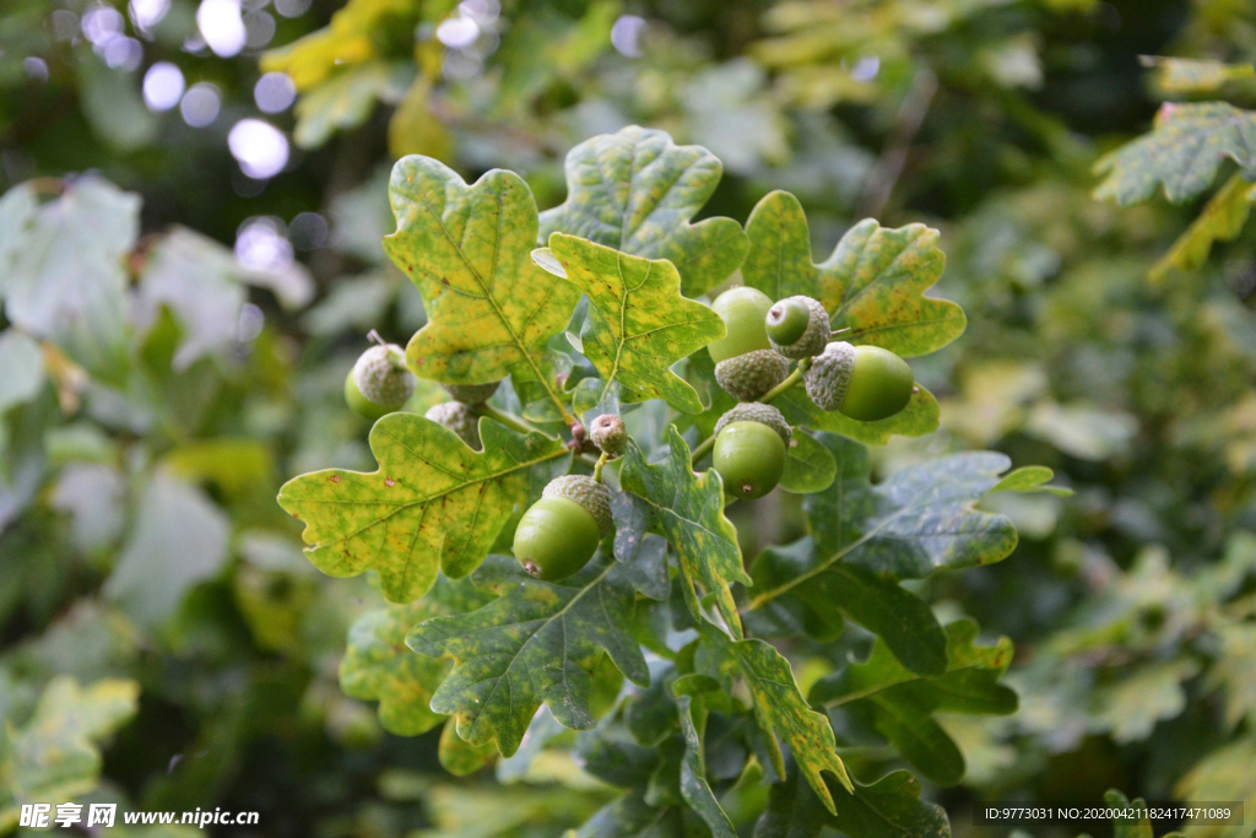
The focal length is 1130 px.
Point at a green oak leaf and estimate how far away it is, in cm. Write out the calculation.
Location: (900, 519)
Endpoints: (757, 587), (1044, 476)
Apparent size = √((1044 − 757)² + (587 − 476)²) = 308 px
Physical size ≈ 7.9 cm
Distance = focal length × physical size ÷ apparent size = 1130 × 7.9 ÷ 308 = 29.0 cm
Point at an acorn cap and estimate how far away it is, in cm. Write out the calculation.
Location: (756, 416)
Endpoints: (721, 416), (792, 428)
Apparent size = √((792 − 721)² + (428 − 416)²) = 72 px
Physical size ≈ 1.6 cm
Distance = focal length × physical size ÷ apparent size = 1130 × 1.6 ÷ 72 = 25.1 cm
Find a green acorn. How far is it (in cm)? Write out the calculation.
Location: (859, 382)
Endpoints: (804, 374), (914, 389)
Apparent size = √((914 − 804)² + (389 − 374)²) = 111 px
Physical size ≈ 2.5 cm
Distance = focal length × physical size ÷ apparent size = 1130 × 2.5 ÷ 111 = 25.5 cm
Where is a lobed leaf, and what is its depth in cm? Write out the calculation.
Location: (420, 502)
Endpoints: (304, 536), (568, 454)
Apparent size = √((568 − 304)² + (536 − 454)²) = 276 px
Physical size ≈ 6.3 cm
Distance = focal length × physical size ÷ apparent size = 1130 × 6.3 ÷ 276 = 25.8 cm
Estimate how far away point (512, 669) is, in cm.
25.0
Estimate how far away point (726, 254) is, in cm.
27.4
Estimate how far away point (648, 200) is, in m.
0.279
